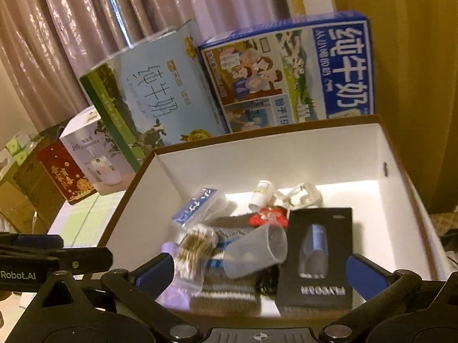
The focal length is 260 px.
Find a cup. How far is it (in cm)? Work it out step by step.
Position in the image: (261, 248)
Edges: (248, 233), (261, 269)
Apparent size = sqrt((261 - 248)**2 + (269 - 233)**2) = 38 px
True size ~ 4.4 cm
Distance from the camera = focal length * true size / apparent size = 260 * 4.4 / 38 = 30.1 cm
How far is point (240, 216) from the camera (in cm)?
37.2
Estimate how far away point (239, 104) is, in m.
0.453
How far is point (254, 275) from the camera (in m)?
0.307
